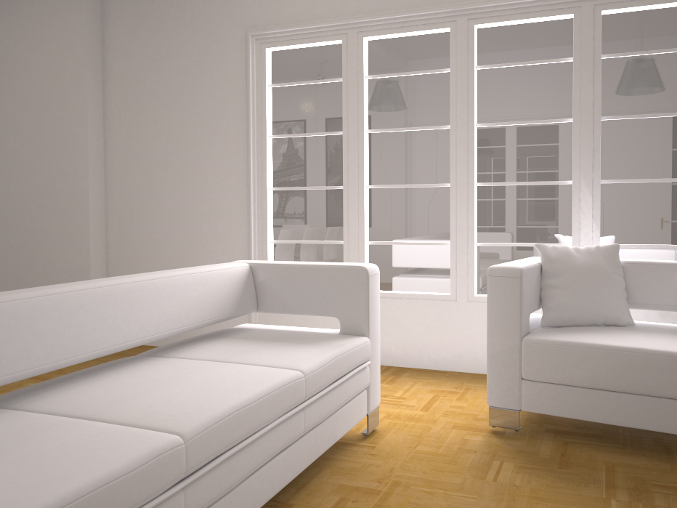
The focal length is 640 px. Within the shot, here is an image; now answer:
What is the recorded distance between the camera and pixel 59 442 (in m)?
1.67

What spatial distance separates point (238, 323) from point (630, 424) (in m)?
3.08

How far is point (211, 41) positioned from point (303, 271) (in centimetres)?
268

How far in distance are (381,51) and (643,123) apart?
72.1 inches

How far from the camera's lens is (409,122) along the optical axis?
15.0 ft

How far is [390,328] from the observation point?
15.3 ft

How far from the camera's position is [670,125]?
3928 millimetres

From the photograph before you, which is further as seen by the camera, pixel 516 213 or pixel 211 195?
pixel 211 195

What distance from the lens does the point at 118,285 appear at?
246 cm

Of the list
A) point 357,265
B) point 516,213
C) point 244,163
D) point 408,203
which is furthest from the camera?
point 244,163

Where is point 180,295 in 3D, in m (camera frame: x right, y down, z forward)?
(-0.68, 0.18, 2.77)

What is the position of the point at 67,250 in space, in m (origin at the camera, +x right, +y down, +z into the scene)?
(-2.31, -0.03, 5.53)

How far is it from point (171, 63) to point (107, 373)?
11.6 ft

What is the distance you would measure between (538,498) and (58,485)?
5.93 feet

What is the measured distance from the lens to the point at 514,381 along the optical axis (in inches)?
125

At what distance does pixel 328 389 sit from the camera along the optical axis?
2.65 m

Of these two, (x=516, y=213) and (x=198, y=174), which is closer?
(x=516, y=213)

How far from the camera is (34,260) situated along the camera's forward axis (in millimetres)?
5679

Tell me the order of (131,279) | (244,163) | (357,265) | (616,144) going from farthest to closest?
(244,163) → (616,144) → (357,265) → (131,279)

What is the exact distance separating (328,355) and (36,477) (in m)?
1.39

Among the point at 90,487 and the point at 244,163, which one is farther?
the point at 244,163

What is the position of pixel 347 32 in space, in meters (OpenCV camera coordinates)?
(0.07, -1.61, 4.64)

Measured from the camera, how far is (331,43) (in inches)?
187
